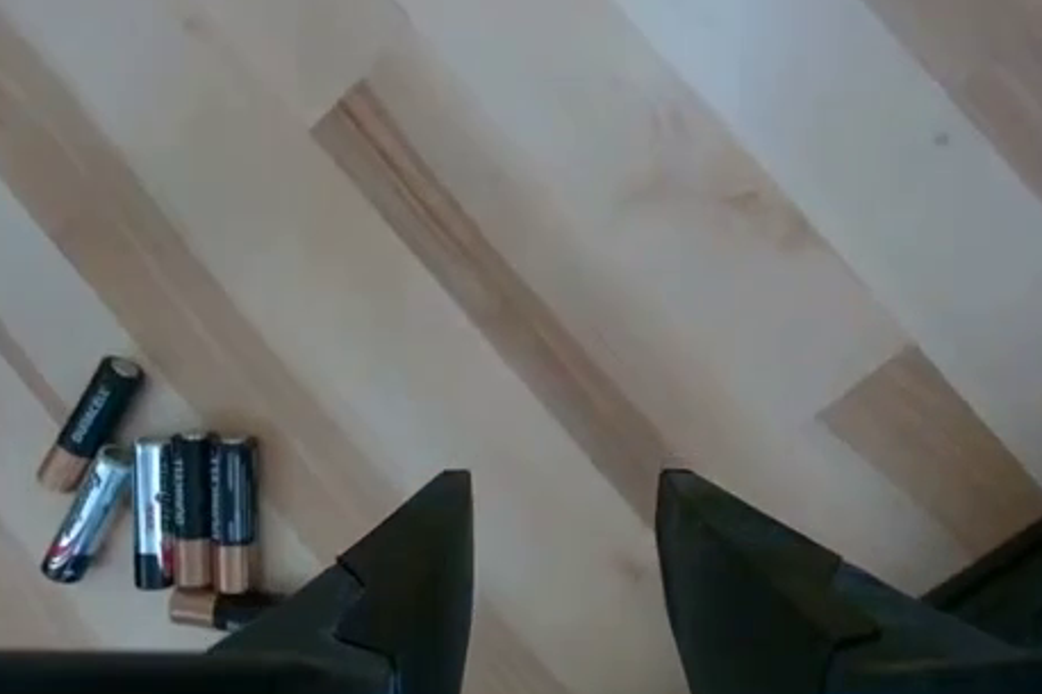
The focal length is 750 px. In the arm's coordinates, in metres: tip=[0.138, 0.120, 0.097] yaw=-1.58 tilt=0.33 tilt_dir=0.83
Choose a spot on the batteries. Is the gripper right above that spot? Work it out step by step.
Batteries: at (160, 506)
Going straight down, the gripper lands at: (618, 395)
Offset right in the image ≈ -0.141 m
Offset up in the image ≈ -0.038 m
Image right, in the arm's axes = (cos(yaw), sin(yaw)) = (cos(-1.58), sin(-1.58)) = (-0.009, -1.000)
Image up, in the arm's axes = (-sin(yaw), cos(yaw)) = (1.000, -0.009)
Move = offset right * image right + offset up * image up = -0.141 * (-0.009, -1.000) + (-0.038) * (1.000, -0.009) = (-0.037, 0.141) m
New position = tip + move = (0.138, 0.120) + (-0.037, 0.141) = (0.101, 0.261) m
Distance to move = sqrt((-0.037)^2 + 0.141^2) = 0.146 m
Lined up (within 0.02 m)? 0.146 >= 0.02, so no
